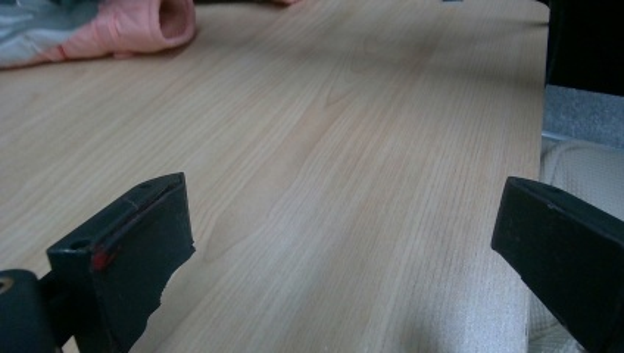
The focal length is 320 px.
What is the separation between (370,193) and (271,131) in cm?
7.7

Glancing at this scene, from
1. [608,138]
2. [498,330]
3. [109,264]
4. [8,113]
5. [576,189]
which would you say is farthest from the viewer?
[608,138]

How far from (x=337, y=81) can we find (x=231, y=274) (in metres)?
0.162

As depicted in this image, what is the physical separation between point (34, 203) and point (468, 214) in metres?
0.228

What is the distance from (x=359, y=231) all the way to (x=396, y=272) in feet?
0.082

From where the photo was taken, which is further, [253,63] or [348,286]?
[253,63]

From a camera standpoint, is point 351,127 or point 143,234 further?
point 351,127

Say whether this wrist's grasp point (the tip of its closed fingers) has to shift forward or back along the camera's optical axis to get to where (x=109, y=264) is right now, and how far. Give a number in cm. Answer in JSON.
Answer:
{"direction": "back", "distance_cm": 5.4}

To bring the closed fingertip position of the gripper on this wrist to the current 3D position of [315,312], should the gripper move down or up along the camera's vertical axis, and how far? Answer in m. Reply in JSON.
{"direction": "down", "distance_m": 0.046}

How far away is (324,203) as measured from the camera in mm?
162

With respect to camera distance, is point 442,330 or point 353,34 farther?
point 353,34

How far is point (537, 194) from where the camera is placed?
2.98 inches

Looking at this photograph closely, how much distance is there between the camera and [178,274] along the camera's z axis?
0.140 metres

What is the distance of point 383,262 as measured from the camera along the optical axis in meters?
0.138

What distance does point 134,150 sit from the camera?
0.199 metres

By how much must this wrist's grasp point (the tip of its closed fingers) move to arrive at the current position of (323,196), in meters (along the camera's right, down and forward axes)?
(-0.004, 0.003, 0.051)

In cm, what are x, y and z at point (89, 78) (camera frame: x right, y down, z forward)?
(-18.8, -8.3, 26.7)

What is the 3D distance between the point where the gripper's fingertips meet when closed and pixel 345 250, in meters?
0.040

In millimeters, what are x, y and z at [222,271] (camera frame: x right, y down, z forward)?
(-39, 41, 140)

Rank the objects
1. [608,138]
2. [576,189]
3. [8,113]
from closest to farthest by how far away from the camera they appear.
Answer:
[576,189] < [8,113] < [608,138]

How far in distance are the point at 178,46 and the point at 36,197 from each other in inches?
7.21

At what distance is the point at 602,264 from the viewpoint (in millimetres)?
61

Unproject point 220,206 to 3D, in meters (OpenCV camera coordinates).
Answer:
(-0.047, 0.015, 0.165)

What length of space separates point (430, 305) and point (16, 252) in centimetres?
19.1

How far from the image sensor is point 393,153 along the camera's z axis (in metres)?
0.183

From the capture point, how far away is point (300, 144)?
19.3cm

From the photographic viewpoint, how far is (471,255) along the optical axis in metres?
0.138
